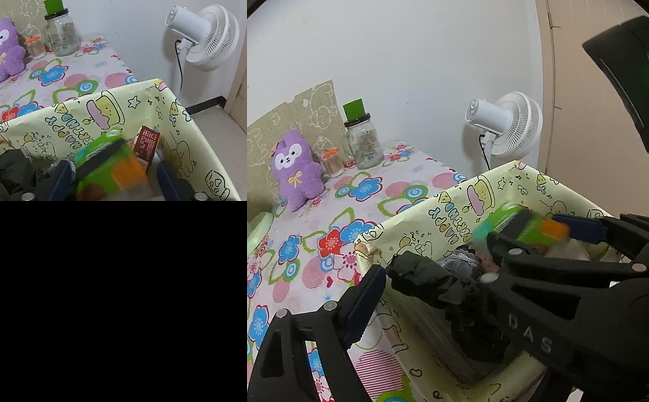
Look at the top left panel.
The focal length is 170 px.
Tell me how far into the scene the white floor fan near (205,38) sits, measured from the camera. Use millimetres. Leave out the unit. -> 529
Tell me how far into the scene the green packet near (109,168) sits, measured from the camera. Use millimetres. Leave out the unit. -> 106
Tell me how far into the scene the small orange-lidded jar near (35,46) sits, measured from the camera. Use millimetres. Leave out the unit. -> 476
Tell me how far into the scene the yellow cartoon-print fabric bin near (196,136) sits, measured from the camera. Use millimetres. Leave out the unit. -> 114
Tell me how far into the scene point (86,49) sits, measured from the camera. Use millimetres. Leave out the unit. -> 489
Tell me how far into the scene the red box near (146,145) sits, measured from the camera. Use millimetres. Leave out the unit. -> 155
